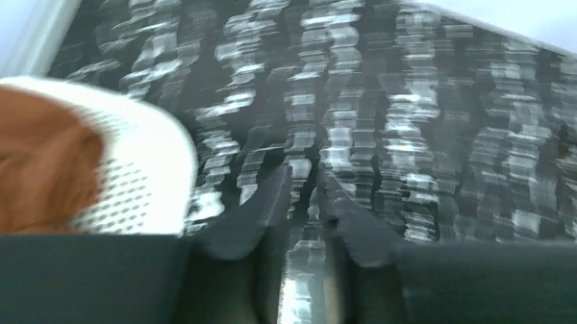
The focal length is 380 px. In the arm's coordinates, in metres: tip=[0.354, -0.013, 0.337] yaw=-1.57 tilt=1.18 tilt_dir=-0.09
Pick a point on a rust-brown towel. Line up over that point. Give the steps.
Rust-brown towel: pixel (50, 152)
Where the gripper would land: (243, 226)
Gap right in the image ≈ -0.207 m
Gap up in the image ≈ 0.065 m
Image right, in the arm's axes = (cos(yaw), sin(yaw)) = (cos(-1.57), sin(-1.57)) = (0.001, -1.000)
Image up, in the arm's axes = (-sin(yaw), cos(yaw)) = (1.000, 0.001)
Move = gap right * image right + gap up * image up = -0.207 * (0.001, -1.000) + 0.065 * (1.000, 0.001) = (0.065, 0.207) m
Target = tip + move = (0.354, -0.013) + (0.065, 0.207) = (0.419, 0.194) m
Distance to move = sqrt(0.065^2 + 0.207^2) = 0.217 m
Lined up to begin with (within 0.02 m)? 0.217 >= 0.02, so no
